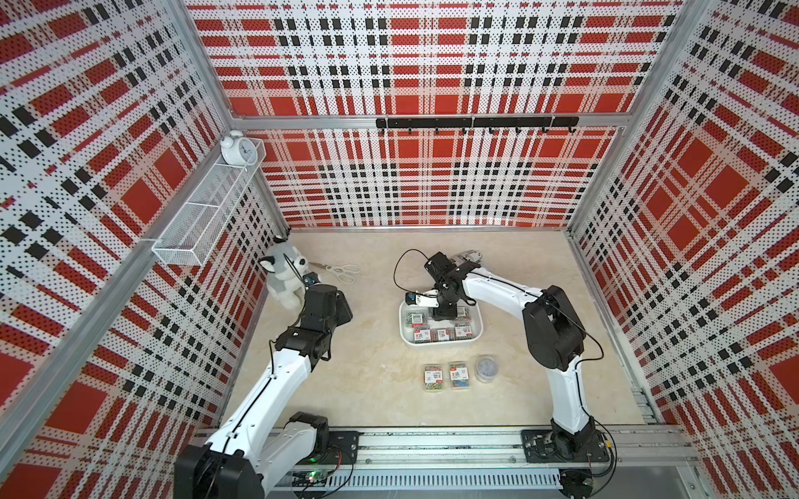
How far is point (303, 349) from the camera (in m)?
0.552
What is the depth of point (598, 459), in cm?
72.9
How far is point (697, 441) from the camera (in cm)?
73.4
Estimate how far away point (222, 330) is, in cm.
88.3
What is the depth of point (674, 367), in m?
0.800
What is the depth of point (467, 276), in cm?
69.4
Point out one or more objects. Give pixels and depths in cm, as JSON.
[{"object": "aluminium base rail", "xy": [403, 445], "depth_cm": 76.1}, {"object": "white alarm clock", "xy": [235, 149], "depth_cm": 81.0}, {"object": "white wire mesh shelf", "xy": [189, 238], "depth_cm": 69.6}]
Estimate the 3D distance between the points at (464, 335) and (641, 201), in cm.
66.2
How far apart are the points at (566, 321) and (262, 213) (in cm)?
105.7
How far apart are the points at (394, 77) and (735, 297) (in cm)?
95.3
